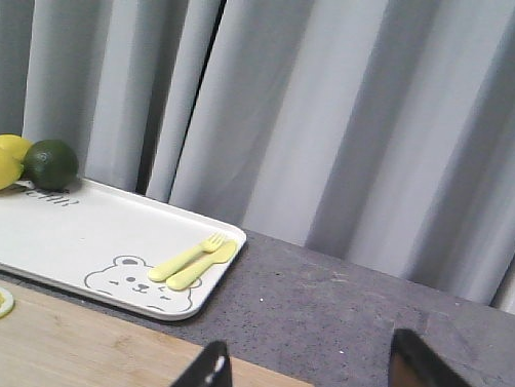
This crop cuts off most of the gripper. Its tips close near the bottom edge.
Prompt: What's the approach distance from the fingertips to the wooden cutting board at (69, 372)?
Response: Still 0.230 m.

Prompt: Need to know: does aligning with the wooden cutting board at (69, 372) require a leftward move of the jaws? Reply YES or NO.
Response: YES.

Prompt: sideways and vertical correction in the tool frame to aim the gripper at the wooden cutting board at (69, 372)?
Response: The gripper should go 0.185 m to the left and 0.165 m down.

